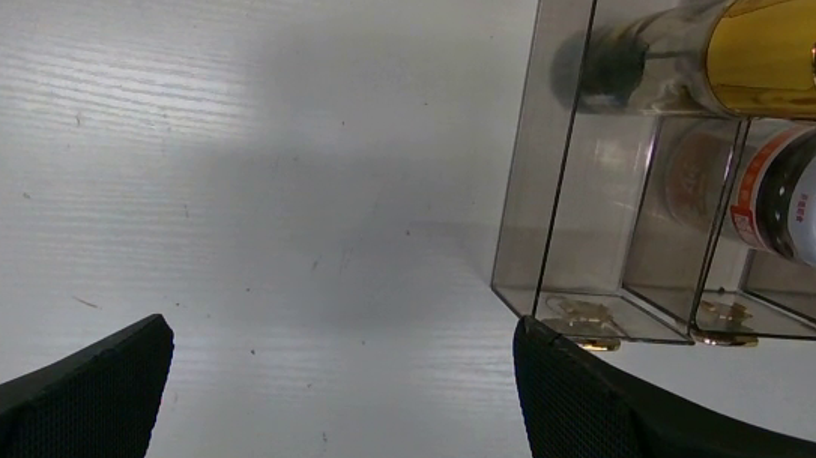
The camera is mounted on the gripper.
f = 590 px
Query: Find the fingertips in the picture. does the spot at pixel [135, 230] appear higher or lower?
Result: higher
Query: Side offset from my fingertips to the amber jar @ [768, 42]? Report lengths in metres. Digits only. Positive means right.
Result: +0.121
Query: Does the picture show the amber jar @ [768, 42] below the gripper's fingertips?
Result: no
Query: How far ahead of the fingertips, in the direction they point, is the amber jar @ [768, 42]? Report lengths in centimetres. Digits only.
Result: 7.1
